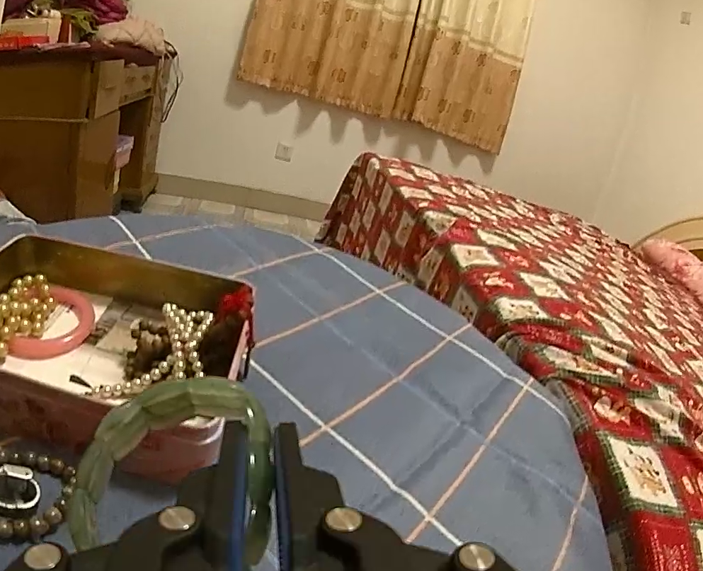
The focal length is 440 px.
i need the depth for the spot at pixel (x=10, y=172)
(a) 54 in
(b) 27 in
(c) 38 in
Answer:
c
Tell me the distance from the viewpoint to the spot at pixel (x=456, y=173).
(a) 218 in
(b) 100 in
Answer:
b
How far from the camera would you say the spot at pixel (x=126, y=265) is?
(a) 18 in
(b) 12 in
Answer:
b
Find how much deeper the spot at pixel (x=318, y=151) is than the spot at pixel (x=586, y=236) in this image.
(a) 62 in
(b) 123 in
(c) 31 in
(d) 16 in
Answer:
c
Work out whether the spot at pixel (x=450, y=194) or the spot at pixel (x=578, y=543) is the more distant one.
(a) the spot at pixel (x=450, y=194)
(b) the spot at pixel (x=578, y=543)
Answer:
a
In three-dimensional space, how far apart are the spot at pixel (x=450, y=194) and the spot at pixel (x=586, y=236)?
(a) 44 in
(b) 30 in
Answer:
b
